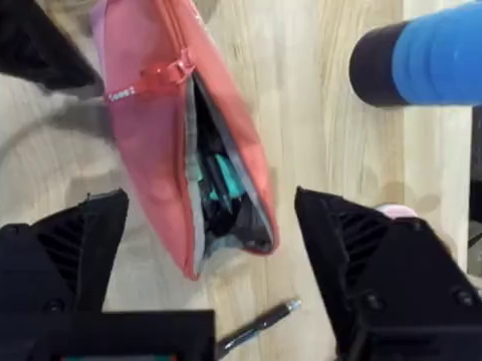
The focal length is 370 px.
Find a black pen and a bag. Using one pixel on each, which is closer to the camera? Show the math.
Black pen: at (277, 314), depth ≈ 37.2 cm
Bag: at (188, 143), depth ≈ 23.8 cm
Comparison: 23.8 < 37.2
Closer: bag
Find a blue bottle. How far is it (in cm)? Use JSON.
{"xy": [442, 59], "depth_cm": 25.4}
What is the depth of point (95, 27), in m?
0.270
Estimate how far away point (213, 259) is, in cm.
35.2
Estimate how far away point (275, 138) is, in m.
0.345
